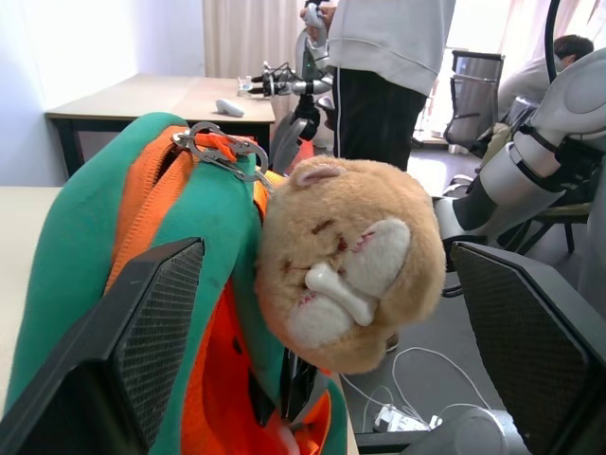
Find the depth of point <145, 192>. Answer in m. Approximately 0.136 m.
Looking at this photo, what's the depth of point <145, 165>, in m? Approximately 0.142 m.
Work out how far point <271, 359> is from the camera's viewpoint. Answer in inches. Approximately 6.6 in.
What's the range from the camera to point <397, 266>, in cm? Approximately 13.5 cm.
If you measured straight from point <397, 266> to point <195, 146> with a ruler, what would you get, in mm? Approximately 95 mm.
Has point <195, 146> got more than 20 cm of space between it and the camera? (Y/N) N.
